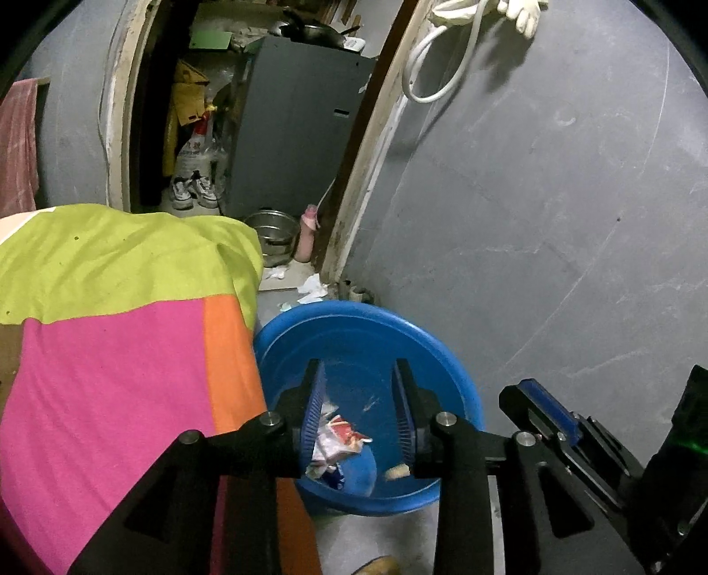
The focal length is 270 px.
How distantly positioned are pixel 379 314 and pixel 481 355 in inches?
15.27

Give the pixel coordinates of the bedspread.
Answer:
(111,354)

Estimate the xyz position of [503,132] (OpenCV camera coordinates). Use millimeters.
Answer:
(345, -386, 477)

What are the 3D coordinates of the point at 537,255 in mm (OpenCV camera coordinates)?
(379, -88, 467)

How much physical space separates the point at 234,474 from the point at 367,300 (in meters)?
0.92

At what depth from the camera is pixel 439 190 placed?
680 millimetres

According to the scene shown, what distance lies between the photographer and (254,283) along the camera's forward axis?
0.713 ft

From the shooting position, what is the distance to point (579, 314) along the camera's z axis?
0.39 metres

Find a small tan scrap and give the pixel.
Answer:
(396, 472)

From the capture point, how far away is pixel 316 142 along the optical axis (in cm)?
95.6

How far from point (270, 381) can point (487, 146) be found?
0.67m

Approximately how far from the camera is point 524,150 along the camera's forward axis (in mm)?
444

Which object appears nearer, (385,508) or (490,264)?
(385,508)

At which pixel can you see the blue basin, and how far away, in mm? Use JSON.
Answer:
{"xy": [456, 381], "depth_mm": 318}

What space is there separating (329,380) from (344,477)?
0.18 m

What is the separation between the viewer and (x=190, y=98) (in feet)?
3.07

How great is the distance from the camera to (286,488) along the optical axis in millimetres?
115

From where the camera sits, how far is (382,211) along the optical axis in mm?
874

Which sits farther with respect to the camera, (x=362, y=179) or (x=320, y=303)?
(x=362, y=179)
